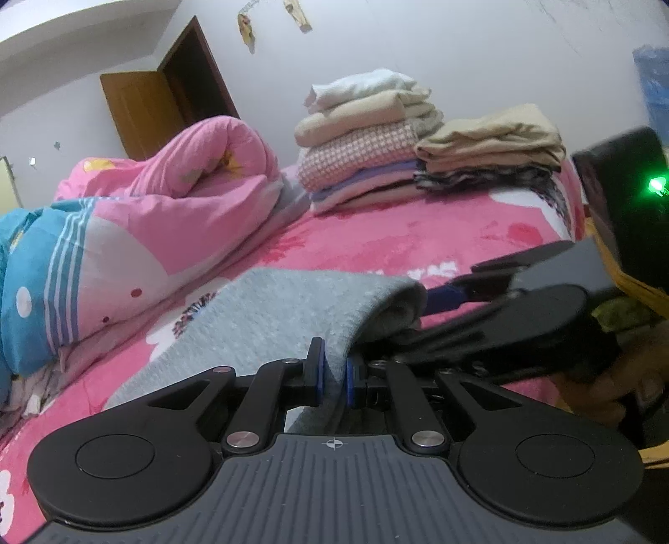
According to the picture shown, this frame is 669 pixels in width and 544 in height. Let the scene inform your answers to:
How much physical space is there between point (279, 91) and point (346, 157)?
5.252ft

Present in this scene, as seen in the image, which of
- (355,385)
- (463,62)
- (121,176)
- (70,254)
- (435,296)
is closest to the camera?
(355,385)

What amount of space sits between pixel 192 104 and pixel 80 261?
269.7 cm

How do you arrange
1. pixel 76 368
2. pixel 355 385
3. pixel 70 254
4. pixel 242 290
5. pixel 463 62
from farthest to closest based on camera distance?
pixel 463 62
pixel 76 368
pixel 70 254
pixel 242 290
pixel 355 385

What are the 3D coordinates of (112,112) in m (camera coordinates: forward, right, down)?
(1.788, -1.797, -1.306)

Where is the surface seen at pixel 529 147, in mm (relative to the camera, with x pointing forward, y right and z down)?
(348, 271, -176)

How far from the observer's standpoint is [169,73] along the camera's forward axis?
2272 mm

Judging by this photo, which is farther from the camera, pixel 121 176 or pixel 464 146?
pixel 121 176

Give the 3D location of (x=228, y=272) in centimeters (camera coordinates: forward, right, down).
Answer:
(60.9, -21.5, -0.4)

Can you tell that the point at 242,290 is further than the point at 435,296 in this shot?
Yes

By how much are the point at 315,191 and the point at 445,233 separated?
0.386 metres

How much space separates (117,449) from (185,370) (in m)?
0.181

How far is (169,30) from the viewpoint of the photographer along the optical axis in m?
1.894

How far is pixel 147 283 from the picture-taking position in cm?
48.6

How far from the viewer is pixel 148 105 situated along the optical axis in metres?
2.113

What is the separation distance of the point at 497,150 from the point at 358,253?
25.4 centimetres

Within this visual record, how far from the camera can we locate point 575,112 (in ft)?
3.042

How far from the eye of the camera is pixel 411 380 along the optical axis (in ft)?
0.290

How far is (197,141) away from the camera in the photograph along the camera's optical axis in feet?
1.952

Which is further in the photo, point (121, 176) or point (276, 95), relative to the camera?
point (276, 95)

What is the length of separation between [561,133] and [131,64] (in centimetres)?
341.5

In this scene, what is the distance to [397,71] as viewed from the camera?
1.309m

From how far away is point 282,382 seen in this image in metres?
0.090
